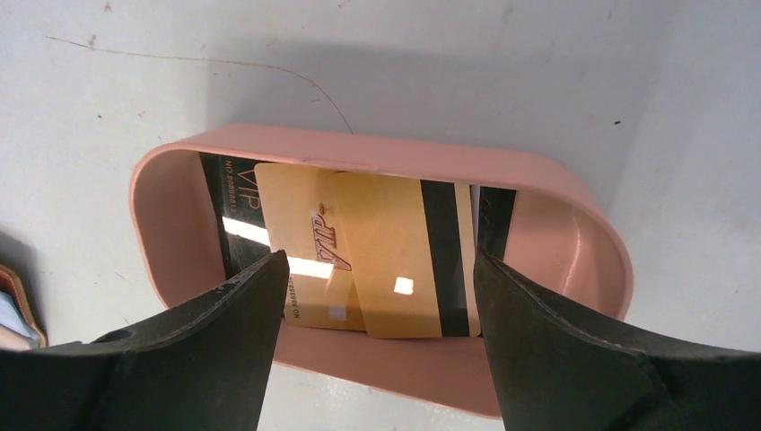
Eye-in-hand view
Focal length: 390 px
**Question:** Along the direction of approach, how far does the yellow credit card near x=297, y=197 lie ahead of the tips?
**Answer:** That'd be 0.028 meters.

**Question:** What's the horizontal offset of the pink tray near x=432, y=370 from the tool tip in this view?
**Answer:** Looks like 0.023 meters right.

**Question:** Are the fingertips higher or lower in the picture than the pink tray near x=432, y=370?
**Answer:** In the picture, the fingertips appear higher than the pink tray near x=432, y=370.

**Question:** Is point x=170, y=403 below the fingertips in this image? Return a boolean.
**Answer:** True.

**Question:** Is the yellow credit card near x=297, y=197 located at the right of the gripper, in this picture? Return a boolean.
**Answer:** False

